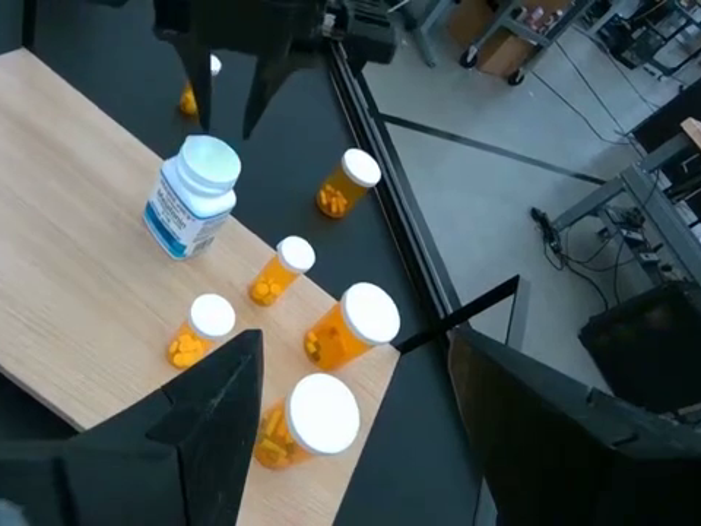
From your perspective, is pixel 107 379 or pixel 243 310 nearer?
pixel 107 379

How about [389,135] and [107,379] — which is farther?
[389,135]

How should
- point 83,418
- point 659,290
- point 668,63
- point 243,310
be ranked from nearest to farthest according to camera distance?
point 83,418, point 243,310, point 659,290, point 668,63

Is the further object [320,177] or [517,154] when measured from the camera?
[517,154]

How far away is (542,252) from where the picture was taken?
264.7cm

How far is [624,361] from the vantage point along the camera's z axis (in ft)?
7.36

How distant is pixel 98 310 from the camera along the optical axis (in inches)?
11.29

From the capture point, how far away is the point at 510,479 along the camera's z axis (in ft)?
0.27

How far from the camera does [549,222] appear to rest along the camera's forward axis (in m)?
2.85

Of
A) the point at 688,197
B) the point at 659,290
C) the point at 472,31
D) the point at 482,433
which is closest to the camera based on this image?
the point at 482,433

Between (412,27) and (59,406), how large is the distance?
3.61m

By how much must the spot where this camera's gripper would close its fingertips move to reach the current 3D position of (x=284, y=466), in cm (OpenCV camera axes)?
(-4.4, 11.0, 18.5)

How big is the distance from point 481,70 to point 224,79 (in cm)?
354.6

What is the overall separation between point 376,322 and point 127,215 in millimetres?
195

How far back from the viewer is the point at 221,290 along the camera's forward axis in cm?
34.6

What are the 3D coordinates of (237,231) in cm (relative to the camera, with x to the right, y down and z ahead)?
(-9.4, -2.6, 38.3)

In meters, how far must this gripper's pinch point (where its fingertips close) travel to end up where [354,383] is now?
0.27

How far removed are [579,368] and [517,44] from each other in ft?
8.18

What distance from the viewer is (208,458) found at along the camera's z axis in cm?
6.6

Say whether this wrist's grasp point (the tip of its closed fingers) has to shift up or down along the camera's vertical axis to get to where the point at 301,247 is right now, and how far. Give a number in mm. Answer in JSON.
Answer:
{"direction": "up", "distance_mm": 30}

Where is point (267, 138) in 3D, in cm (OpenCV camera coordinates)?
(-9.6, -14.4, 53.8)

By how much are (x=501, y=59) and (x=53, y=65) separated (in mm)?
3764

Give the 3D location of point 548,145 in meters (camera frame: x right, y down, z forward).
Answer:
(1.431, -0.857, 3.564)

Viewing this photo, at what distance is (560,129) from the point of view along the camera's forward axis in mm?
3885

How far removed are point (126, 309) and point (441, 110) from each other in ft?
9.45

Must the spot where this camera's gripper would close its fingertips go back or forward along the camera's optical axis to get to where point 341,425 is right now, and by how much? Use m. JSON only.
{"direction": "forward", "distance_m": 0.155}

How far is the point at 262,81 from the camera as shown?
292 millimetres
